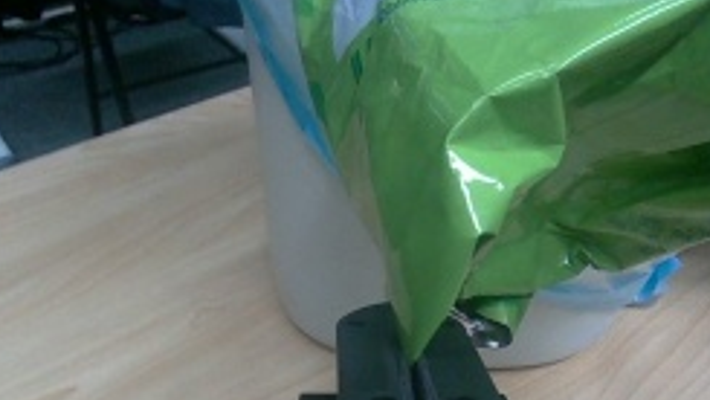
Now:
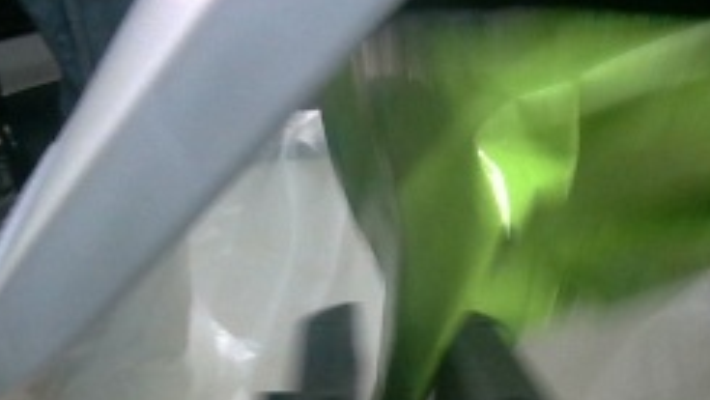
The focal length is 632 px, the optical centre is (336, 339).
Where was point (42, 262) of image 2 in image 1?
moved
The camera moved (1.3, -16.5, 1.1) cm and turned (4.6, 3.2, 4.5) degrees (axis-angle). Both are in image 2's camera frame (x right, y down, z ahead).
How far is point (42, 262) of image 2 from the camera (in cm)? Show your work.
In image 1: it moved, so can't triangulate
Depth by eye ≈ 8.1 cm
